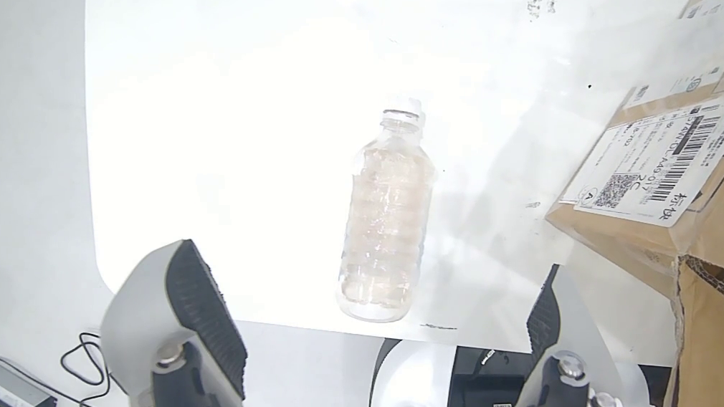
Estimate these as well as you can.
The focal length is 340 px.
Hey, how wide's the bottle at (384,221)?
approx. 6 centimetres

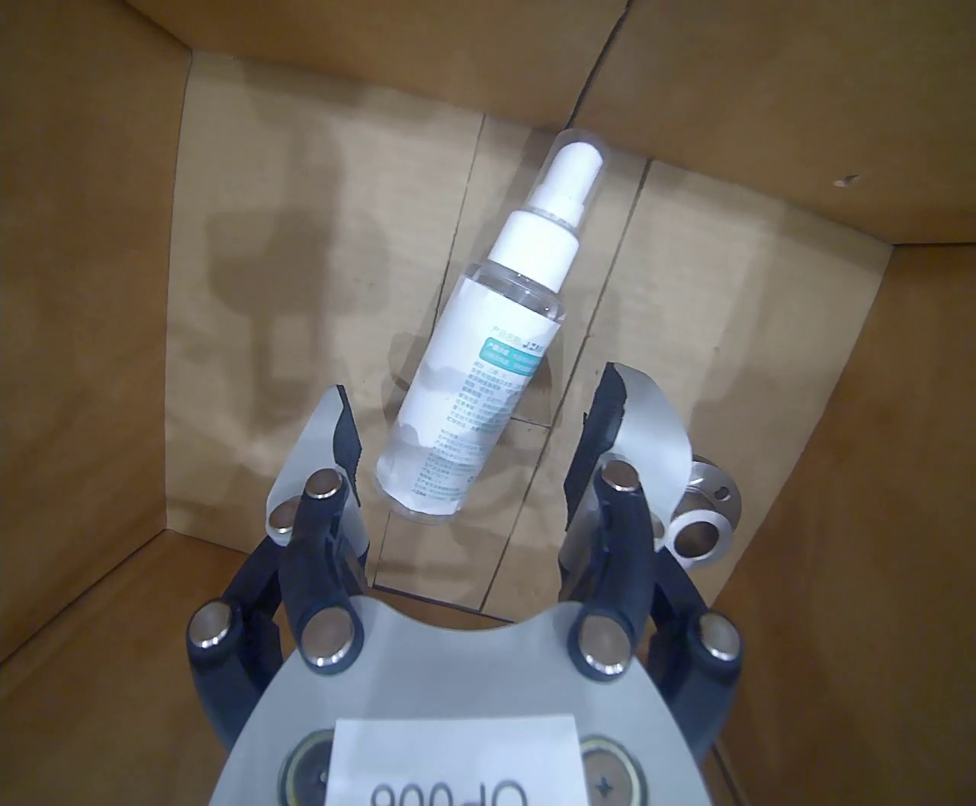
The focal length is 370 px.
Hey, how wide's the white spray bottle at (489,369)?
approx. 4 centimetres

